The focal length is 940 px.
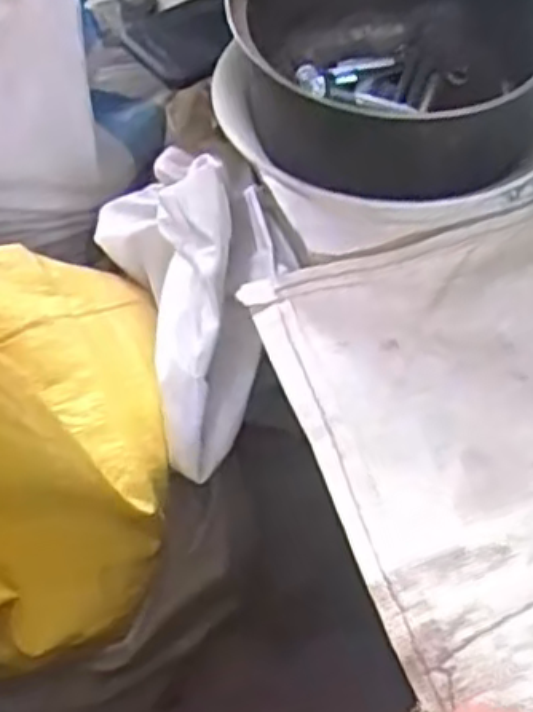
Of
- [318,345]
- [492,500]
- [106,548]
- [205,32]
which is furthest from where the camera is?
[205,32]

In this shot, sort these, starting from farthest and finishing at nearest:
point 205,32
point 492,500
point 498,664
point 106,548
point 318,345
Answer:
point 205,32 > point 106,548 > point 318,345 > point 492,500 > point 498,664

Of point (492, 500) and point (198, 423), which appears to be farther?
point (198, 423)

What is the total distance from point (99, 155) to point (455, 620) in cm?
52.0

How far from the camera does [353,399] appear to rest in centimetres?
44.0

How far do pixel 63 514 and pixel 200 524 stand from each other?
117 mm

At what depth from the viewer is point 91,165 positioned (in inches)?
30.42

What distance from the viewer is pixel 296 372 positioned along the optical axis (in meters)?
0.452

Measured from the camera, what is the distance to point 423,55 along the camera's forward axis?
57.7 cm

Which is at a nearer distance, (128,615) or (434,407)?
(434,407)

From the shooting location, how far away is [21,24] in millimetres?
711

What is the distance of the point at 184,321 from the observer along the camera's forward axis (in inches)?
21.30

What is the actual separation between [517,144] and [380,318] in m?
0.131

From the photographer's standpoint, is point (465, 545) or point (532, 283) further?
point (532, 283)

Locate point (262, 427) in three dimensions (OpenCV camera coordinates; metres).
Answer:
(-0.003, 0.051, 0.677)

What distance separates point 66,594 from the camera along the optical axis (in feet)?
1.773

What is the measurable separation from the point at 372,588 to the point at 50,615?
232 mm

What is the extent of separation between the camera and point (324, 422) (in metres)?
0.439

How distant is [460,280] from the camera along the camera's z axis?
0.491m

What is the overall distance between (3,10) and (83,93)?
0.291 ft

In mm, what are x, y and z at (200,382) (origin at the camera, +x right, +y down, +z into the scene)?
(-38, 15, 531)

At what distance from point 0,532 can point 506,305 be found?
0.300 m

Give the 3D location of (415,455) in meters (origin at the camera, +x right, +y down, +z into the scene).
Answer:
(0.066, 0.044, 0.422)
